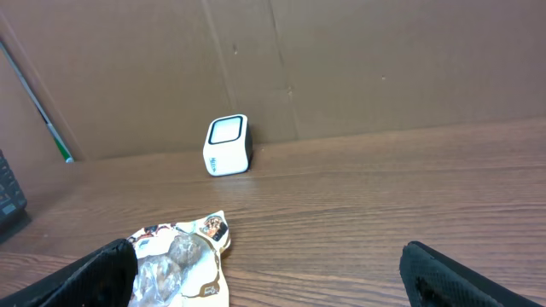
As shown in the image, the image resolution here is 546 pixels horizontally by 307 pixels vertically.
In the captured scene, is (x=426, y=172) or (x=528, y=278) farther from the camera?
(x=426, y=172)

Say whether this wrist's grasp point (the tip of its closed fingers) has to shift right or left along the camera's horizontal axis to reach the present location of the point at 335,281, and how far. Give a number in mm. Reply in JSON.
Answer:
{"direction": "right", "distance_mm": 69}

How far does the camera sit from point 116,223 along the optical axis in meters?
0.503

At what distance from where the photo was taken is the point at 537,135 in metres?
0.443

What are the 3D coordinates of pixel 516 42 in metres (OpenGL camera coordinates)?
(0.406, 0.182, -0.453)

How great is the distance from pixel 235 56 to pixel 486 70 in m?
0.479

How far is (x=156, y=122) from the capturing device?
2.517 ft

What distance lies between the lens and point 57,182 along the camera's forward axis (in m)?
0.780

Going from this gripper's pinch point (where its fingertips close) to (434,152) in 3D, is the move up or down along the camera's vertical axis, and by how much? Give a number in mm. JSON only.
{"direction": "up", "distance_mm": 35}

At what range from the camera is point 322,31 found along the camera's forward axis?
0.533 meters

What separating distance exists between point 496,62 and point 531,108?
10.8cm

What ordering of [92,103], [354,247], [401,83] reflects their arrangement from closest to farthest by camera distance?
[354,247], [401,83], [92,103]

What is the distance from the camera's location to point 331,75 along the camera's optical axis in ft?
1.857

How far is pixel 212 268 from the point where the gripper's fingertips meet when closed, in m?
0.263

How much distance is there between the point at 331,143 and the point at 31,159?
3.396ft

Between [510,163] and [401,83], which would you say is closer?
[510,163]

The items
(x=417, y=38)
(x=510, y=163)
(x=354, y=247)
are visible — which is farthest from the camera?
(x=417, y=38)

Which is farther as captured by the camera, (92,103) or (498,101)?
(92,103)

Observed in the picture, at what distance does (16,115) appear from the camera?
92.6cm

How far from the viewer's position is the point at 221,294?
300 mm

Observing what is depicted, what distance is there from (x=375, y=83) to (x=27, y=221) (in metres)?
0.776

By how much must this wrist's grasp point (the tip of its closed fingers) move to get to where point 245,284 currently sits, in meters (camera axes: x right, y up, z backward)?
(-0.029, -0.116, -0.220)

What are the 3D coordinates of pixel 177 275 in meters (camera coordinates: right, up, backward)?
(-0.108, -0.143, -0.319)

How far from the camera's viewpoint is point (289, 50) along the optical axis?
0.568m

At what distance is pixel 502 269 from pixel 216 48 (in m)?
0.597

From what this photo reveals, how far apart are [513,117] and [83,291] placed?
2.186 feet

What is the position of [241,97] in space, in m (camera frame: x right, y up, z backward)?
(-0.069, 0.128, -0.650)
